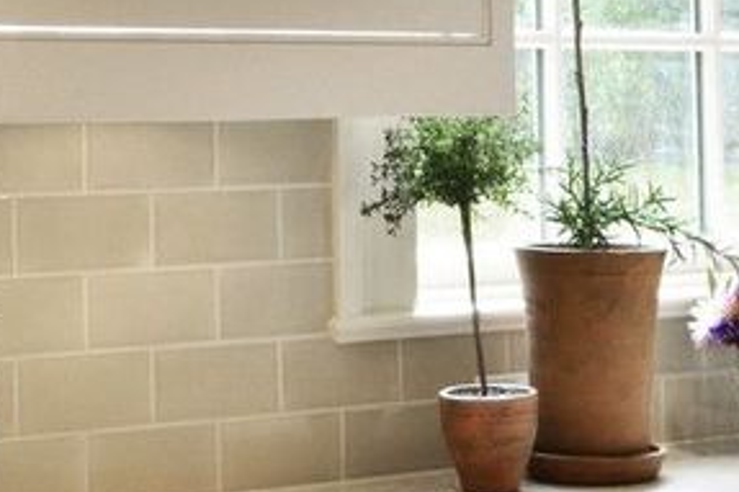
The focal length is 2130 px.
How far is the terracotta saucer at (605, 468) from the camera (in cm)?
257.4
